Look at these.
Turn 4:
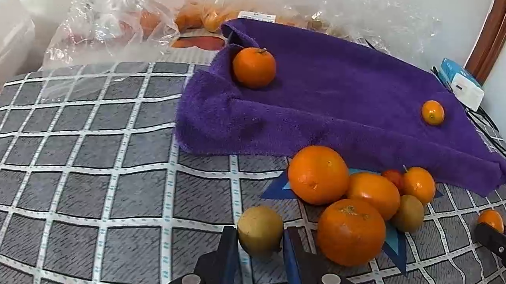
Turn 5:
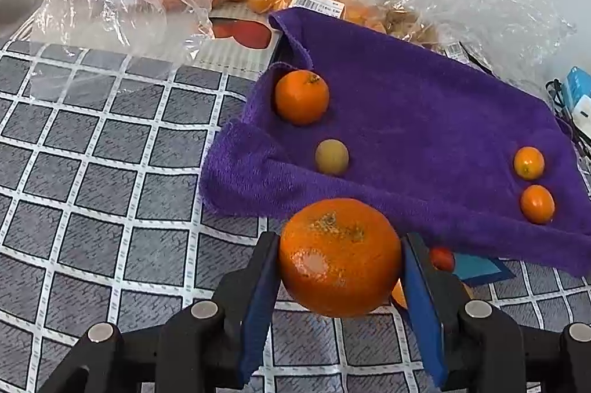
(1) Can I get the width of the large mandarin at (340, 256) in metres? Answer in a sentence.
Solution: It's about 0.038 metres across.
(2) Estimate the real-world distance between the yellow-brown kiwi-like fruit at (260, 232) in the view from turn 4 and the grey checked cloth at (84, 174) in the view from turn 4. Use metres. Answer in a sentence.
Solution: It's about 0.127 metres.
